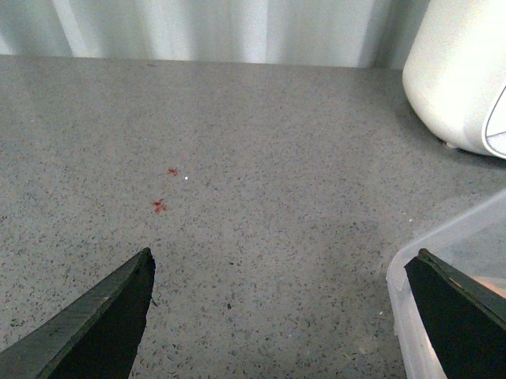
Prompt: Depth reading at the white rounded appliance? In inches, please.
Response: Approximately 11.6 inches.

